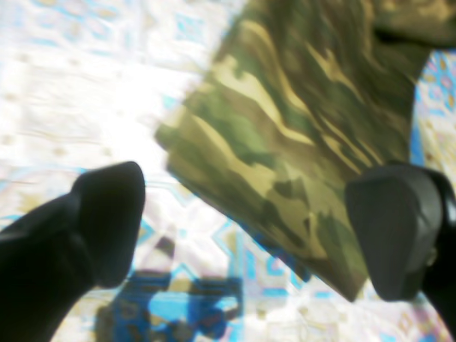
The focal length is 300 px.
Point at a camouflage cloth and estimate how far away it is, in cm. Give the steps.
Pixel: (293, 118)
Opposite edges: (219, 48), (408, 143)
Size in the image = √((408 - 219)² + (143 - 48)²) = 212 px
True size ≈ 20.5 cm
Depth = focal length × true size / size in the image = 300 × 20.5 / 212 = 29.0 cm
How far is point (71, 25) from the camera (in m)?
0.24
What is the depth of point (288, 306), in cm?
22.3
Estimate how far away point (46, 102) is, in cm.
22.3
